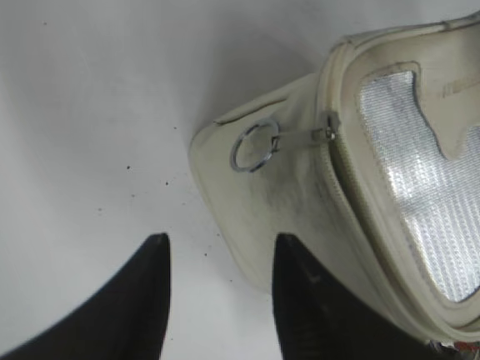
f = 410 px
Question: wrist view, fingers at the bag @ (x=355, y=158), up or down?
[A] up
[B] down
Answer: A

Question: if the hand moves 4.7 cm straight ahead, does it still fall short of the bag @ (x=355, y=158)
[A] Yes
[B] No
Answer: A

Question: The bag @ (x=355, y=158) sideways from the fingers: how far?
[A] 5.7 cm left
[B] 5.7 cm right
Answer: B

